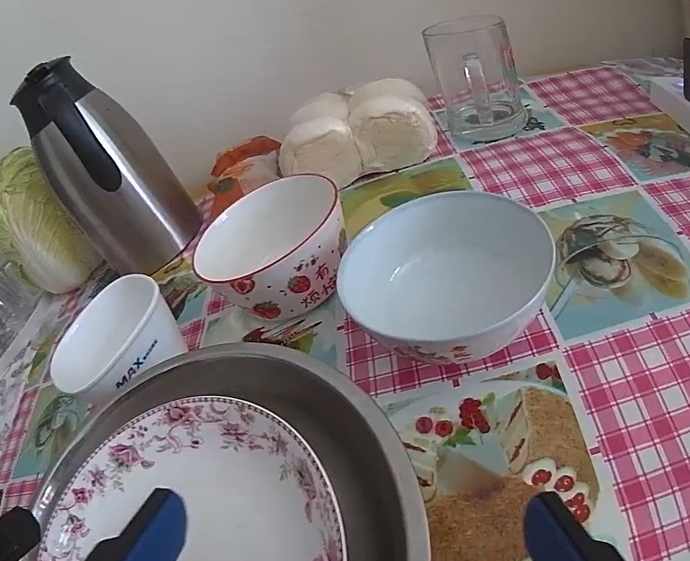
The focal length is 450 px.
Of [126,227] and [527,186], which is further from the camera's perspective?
[126,227]

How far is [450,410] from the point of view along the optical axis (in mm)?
219

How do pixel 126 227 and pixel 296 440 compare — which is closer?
pixel 296 440

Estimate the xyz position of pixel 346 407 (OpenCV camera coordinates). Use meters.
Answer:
(0.001, 0.052, 0.178)

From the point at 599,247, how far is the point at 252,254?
258 mm

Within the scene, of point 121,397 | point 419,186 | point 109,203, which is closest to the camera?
point 121,397

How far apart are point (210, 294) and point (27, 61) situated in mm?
505

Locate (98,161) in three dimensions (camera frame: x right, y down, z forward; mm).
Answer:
(-225, -120, 359)

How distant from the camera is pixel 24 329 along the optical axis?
53.1cm

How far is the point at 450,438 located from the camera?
0.208 metres

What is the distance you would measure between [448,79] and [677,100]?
236 mm

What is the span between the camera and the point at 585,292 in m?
0.242

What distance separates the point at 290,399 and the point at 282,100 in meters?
0.493

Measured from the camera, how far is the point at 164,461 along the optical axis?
213 mm

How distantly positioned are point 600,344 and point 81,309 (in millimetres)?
564

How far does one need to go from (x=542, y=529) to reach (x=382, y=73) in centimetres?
58.8

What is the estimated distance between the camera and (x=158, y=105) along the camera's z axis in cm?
56.1

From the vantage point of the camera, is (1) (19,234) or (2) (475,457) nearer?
(2) (475,457)

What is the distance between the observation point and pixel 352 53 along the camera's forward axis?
0.543 m

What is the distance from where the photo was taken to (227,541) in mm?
180

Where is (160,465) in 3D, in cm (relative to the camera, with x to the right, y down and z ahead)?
(-10.3, 9.7, 21.3)

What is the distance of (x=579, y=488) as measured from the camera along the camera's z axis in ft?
0.534

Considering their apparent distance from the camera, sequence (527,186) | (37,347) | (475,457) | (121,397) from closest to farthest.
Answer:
(475,457) → (121,397) → (527,186) → (37,347)
